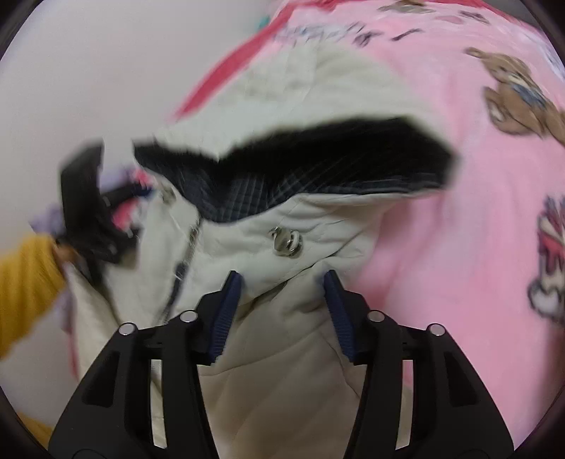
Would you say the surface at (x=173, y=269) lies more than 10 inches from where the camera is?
No
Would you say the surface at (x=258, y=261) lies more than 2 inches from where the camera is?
Yes
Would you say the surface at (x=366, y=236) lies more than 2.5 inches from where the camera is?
Yes
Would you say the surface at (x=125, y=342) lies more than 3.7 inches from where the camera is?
No
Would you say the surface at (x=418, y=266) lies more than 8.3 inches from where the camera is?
No
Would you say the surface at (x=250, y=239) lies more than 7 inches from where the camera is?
No
